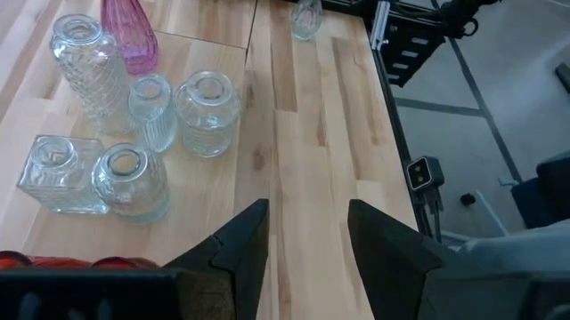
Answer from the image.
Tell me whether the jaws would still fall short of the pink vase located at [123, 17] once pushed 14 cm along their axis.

yes

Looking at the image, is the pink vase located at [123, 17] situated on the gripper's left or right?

left

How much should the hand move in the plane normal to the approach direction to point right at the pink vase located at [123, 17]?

left by 20.7 cm / up by 10.3 cm

